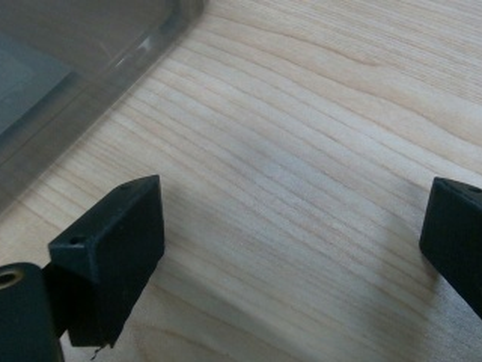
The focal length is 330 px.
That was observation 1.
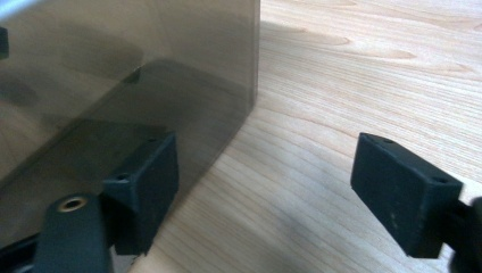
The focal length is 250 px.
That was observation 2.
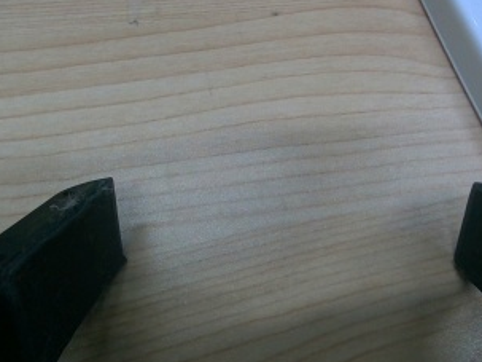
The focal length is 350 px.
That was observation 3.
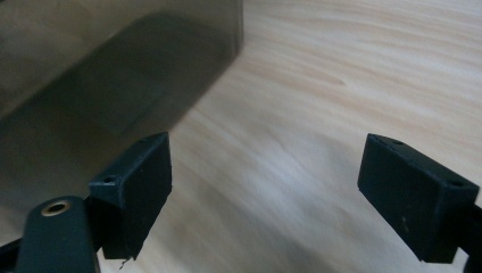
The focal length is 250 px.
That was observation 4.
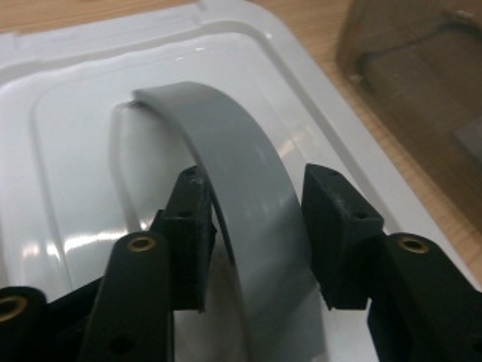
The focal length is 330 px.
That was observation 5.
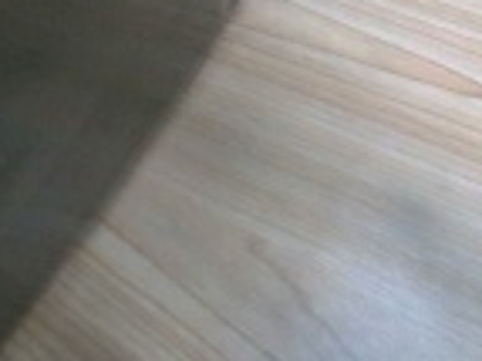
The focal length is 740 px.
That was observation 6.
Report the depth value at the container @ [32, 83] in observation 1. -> 0.137 m
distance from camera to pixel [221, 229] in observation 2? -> 0.134 m
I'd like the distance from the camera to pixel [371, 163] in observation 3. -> 0.107 m
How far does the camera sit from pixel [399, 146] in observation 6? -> 0.160 m
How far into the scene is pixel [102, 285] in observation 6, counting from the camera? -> 0.145 m
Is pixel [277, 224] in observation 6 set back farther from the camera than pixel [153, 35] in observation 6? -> no
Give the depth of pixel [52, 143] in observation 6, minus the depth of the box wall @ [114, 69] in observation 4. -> -0.034 m
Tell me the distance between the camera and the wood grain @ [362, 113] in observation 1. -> 0.122 m
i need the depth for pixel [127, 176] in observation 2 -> 0.065 m
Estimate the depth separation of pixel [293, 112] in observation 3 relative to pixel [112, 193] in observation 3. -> 0.035 m
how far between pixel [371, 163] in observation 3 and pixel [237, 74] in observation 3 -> 0.056 m
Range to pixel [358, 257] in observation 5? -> 0.077 m
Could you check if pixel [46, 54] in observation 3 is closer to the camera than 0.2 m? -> yes
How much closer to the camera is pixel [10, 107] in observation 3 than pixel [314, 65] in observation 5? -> 0.062 m
